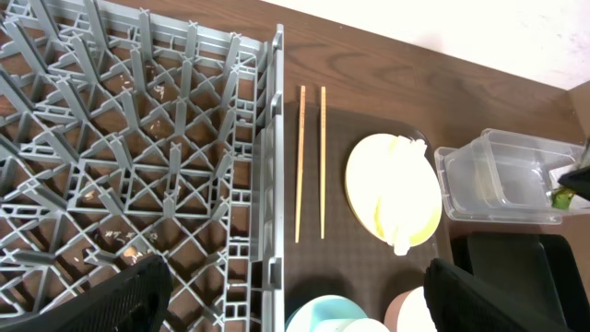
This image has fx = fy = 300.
[request] How far away does pixel (366, 97) sit from the point where this was shot? Tell me briefly.
[reply] Looking through the camera, pixel (366, 97) is about 21.6 inches away.
[request] From where the camera is, is pixel (428, 248) the more distant one compared to pixel (152, 250)? Answer yes or no.
[reply] Yes
[request] distance camera pixel (17, 290)
Tell me briefly.
[reply] The image puts pixel (17, 290) at a depth of 11.0 inches.
[request] Range to pixel (243, 108)? Tell me briefly.
[reply] The z-distance from the camera to pixel (243, 108) is 16.8 inches.
[request] Tell me which of pixel (46, 136) and pixel (514, 112) sits nearer to the lens. Answer in a sentence.
[reply] Between pixel (514, 112) and pixel (46, 136), the nearer to the camera turns out to be pixel (46, 136).
